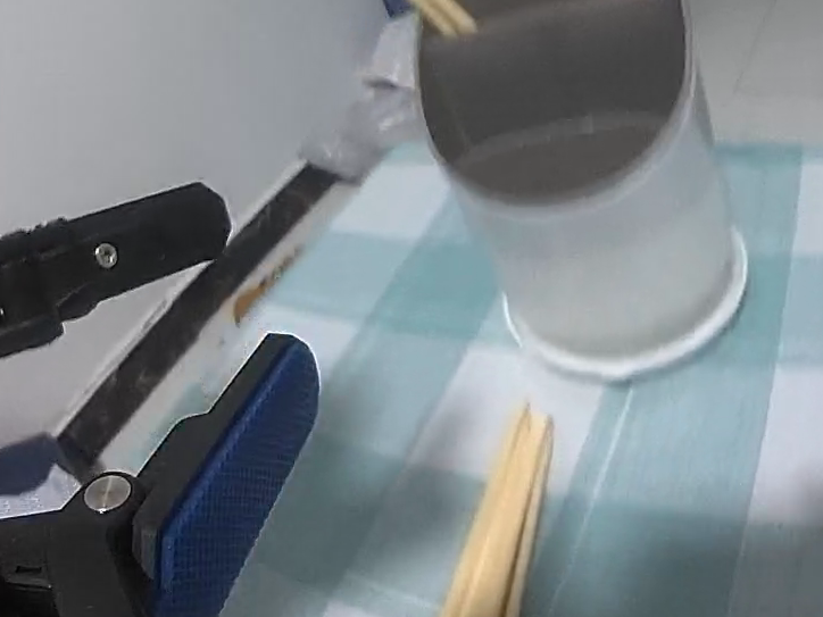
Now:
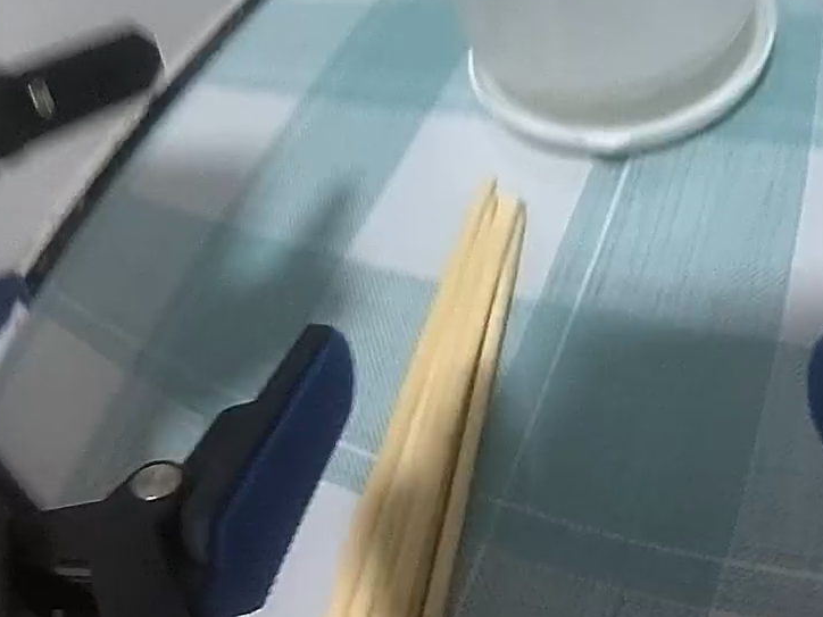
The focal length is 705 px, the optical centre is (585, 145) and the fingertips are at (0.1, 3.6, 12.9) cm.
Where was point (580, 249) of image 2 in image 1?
[596, 456]
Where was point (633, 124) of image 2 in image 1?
[636, 356]
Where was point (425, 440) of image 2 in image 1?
[480, 598]
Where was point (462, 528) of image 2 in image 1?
out of view
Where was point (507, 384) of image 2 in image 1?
[542, 557]
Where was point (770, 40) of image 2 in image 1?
[744, 280]
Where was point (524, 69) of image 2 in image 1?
[551, 318]
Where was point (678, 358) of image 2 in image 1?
[671, 535]
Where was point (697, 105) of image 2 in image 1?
[686, 338]
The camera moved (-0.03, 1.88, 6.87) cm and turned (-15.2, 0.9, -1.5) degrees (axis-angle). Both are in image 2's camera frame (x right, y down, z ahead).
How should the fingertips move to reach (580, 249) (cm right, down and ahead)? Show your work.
Same point in image 1: (596, 456)
Lens distortion: too large to triangulate
Depth by eye ≈ 21.6 cm
Right of the camera = (x - centre x) * depth / focal length = (580 - 585) * 21.6 / 705 = -0.2 cm
Down from the camera = (y - centre y) * depth / focal length = (249 - 145) * 21.6 / 705 = 3.2 cm
Offset = (right, down, depth) - fingertips = (-0.2, 3.2, 21.6) - (0.1, 3.6, 12.9) = (-0.3, -0.4, 8.7) cm
Would the fingertips close on that exact spot? no
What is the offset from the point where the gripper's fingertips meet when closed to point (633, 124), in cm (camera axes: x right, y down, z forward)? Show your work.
Same point in image 1: (636, 356)
Lens distortion: too large to triangulate
Depth by eye ≈ 22.8 cm
Right of the camera = (x - centre x) * depth / focal length = (633 - 585) * 22.8 / 705 = 1.6 cm
Down from the camera = (y - centre y) * depth / focal length = (124 - 145) * 22.8 / 705 = -0.7 cm
Offset = (right, down, depth) - fingertips = (1.6, -0.7, 22.8) - (0.1, 3.6, 12.9) = (1.5, -4.3, 9.9) cm
Would the fingertips close on that exact spot? no
